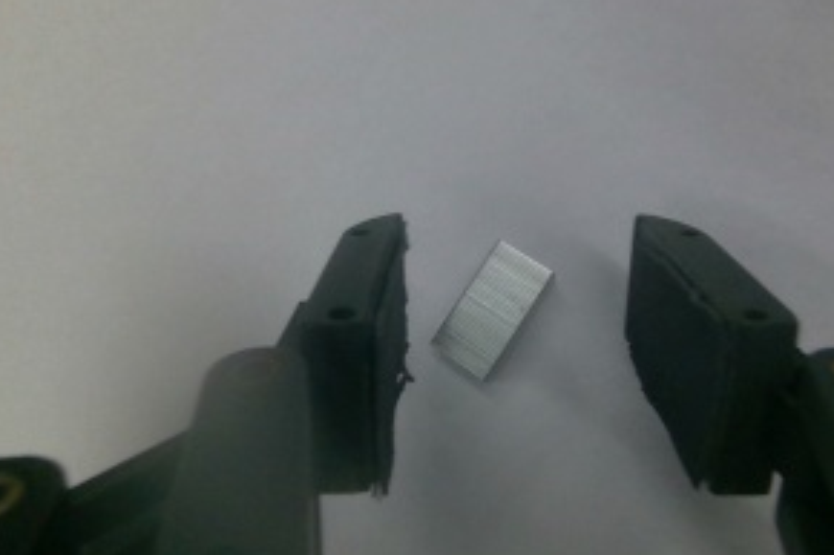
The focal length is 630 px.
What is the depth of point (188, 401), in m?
0.130
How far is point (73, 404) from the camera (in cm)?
13.3
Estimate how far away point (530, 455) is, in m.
0.117
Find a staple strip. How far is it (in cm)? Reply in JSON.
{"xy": [496, 309], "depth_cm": 12.3}
